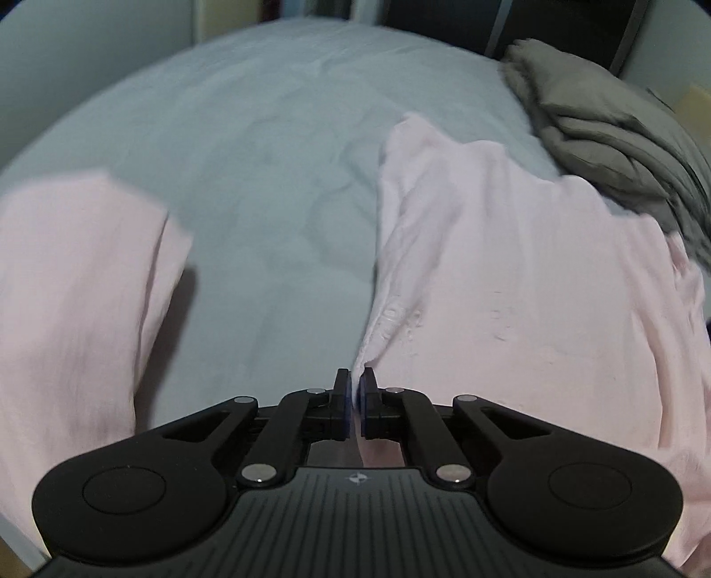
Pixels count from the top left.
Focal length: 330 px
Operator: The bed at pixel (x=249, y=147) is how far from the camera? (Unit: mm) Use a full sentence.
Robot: In this image, the depth of the bed at pixel (x=249, y=147) is roughly 332 mm.
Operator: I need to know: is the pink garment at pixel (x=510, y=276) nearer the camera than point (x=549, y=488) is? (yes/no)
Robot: no
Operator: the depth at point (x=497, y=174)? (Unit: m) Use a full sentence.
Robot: From where the picture was taken, point (x=497, y=174) is about 0.354 m away.
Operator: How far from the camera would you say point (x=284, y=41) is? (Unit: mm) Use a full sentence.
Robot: Point (x=284, y=41) is at a depth of 682 mm.
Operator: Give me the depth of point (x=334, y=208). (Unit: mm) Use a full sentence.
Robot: In camera coordinates, point (x=334, y=208) has a depth of 291 mm.
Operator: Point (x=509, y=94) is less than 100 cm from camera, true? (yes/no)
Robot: yes
